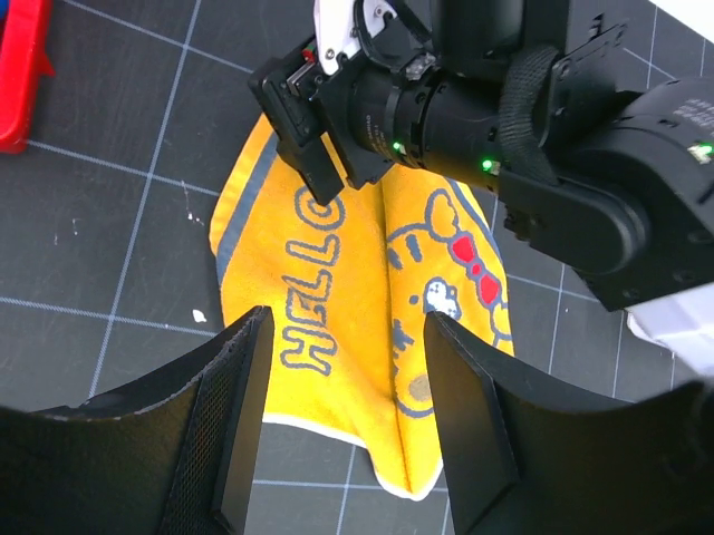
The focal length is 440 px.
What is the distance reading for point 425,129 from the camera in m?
0.21

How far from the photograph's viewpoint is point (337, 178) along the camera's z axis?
0.980 ft

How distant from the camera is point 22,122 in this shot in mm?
235

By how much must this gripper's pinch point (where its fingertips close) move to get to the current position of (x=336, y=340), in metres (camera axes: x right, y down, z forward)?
(-0.015, 0.041, 0.218)

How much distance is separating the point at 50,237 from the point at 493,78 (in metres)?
0.30

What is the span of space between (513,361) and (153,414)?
0.07 metres

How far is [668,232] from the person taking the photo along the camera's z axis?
141 millimetres

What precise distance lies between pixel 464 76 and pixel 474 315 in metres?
0.24

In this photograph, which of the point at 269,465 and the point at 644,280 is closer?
the point at 644,280

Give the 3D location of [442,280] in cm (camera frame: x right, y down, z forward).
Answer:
(7.4, 0.9, 38.6)

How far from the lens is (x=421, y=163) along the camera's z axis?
22.8cm

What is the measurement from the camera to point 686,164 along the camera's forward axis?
13.6cm

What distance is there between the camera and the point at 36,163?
299 mm

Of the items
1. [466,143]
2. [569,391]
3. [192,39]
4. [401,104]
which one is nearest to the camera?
[569,391]

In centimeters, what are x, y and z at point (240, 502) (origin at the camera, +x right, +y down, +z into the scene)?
(-3.0, 5.9, 11.0)

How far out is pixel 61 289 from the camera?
30.1 cm

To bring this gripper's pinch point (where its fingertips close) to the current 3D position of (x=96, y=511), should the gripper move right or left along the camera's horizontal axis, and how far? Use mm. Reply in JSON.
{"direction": "left", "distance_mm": 29}

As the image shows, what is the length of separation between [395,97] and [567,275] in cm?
35.5

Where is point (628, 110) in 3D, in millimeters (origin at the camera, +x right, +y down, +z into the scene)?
(100, -59, 161)

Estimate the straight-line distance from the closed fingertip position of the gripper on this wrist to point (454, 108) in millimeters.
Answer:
114

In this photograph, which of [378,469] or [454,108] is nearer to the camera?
[454,108]

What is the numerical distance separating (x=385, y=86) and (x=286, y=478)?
0.30m

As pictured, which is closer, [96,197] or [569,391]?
[569,391]

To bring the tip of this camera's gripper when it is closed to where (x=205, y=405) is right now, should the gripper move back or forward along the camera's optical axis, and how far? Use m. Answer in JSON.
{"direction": "back", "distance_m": 0.065}

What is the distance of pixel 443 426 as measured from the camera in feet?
0.40

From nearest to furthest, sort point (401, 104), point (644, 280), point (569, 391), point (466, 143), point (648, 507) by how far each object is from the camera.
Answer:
point (648, 507)
point (569, 391)
point (644, 280)
point (466, 143)
point (401, 104)

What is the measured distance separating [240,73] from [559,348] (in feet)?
1.38
